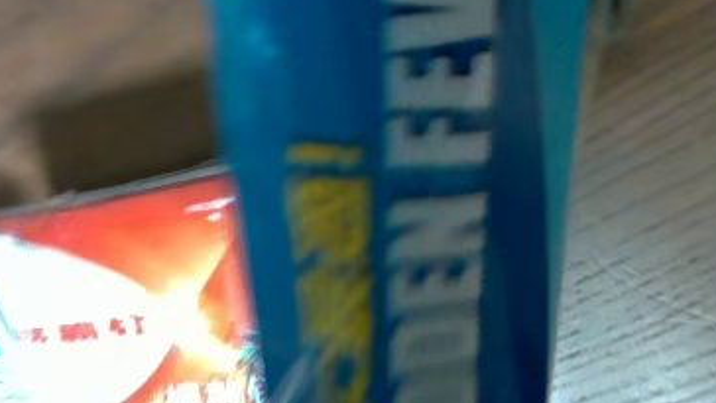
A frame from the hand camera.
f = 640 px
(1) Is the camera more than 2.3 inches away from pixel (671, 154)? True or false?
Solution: True.
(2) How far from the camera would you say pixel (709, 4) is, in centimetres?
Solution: 12.2 centimetres.
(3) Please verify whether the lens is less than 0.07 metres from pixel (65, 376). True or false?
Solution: False.
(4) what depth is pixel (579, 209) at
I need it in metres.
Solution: 0.141 metres.
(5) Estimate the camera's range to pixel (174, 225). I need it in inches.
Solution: 5.2 inches.
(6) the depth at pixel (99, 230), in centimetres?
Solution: 13.6 centimetres.
